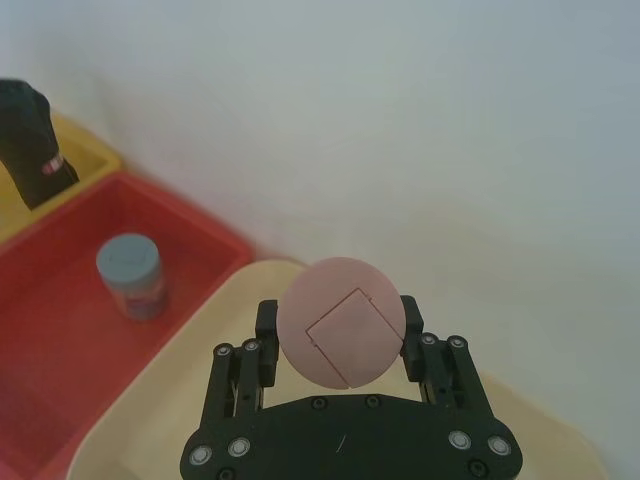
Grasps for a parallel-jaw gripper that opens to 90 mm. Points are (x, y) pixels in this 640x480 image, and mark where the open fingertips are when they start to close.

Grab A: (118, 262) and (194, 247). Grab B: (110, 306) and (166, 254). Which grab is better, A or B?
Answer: B

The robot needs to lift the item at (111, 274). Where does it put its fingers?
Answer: [[94, 291], [173, 260]]

